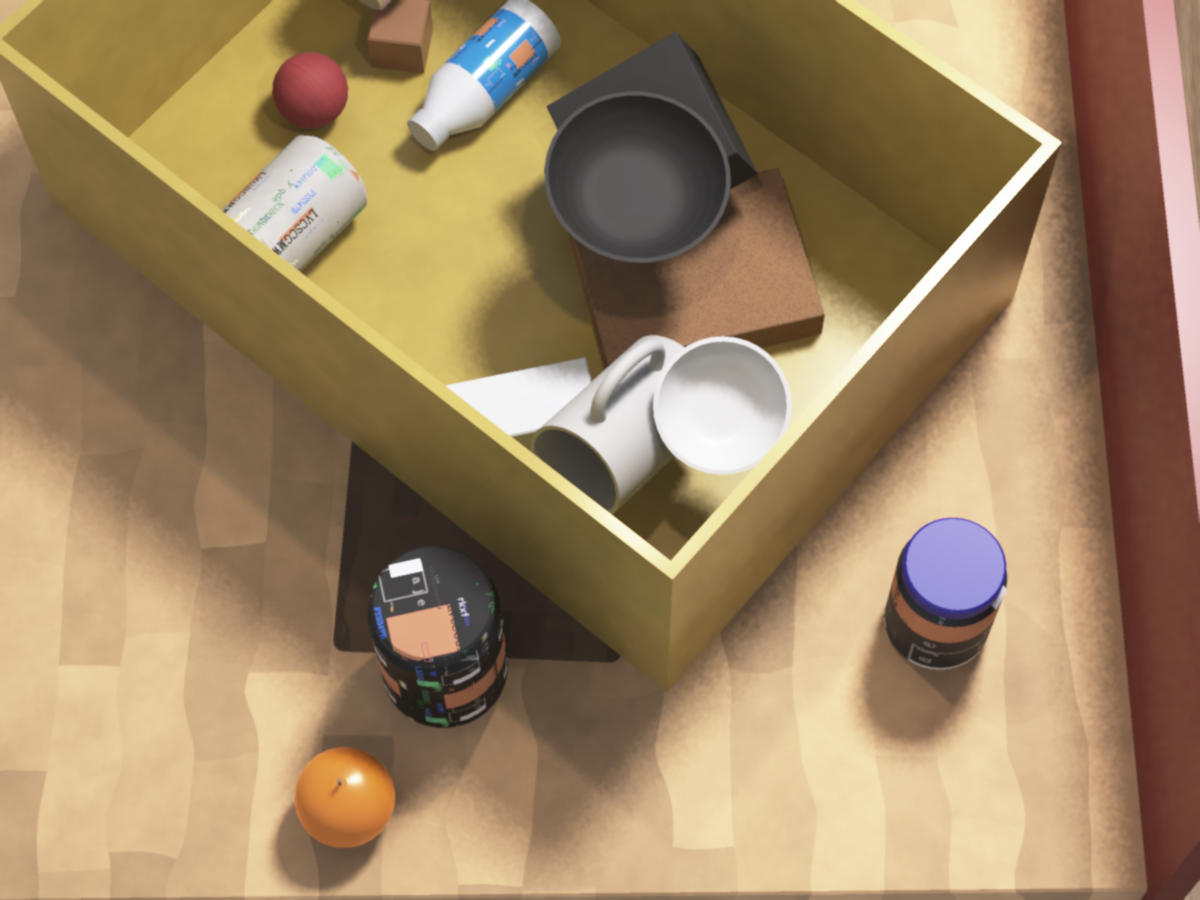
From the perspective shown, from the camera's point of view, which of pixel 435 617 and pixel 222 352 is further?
pixel 222 352

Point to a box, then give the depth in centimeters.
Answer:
[711,281], 186.2 centimeters

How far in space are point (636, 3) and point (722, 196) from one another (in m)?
0.245

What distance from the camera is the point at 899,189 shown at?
1.877 m

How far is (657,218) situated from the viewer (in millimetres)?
1792

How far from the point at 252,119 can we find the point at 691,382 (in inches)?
17.15

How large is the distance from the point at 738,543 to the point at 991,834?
27.3cm

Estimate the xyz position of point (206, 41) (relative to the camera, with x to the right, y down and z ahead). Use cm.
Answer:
(-29.8, -30.9, 195.6)

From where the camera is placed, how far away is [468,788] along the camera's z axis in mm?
1749

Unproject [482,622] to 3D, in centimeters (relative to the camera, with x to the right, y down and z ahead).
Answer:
(-7.5, 11.0, 165.1)

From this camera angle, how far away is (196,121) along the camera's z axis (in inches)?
77.04

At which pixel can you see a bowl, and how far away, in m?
(637, 177), 1.801 m

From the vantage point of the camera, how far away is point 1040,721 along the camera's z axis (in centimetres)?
176.5

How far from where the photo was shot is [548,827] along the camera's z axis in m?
1.738

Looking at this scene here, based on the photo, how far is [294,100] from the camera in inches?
75.17

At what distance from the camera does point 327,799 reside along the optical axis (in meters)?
1.685

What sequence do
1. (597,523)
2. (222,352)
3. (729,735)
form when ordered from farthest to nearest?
1. (222,352)
2. (729,735)
3. (597,523)

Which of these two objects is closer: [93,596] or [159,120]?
[93,596]

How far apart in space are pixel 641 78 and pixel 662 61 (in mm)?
19
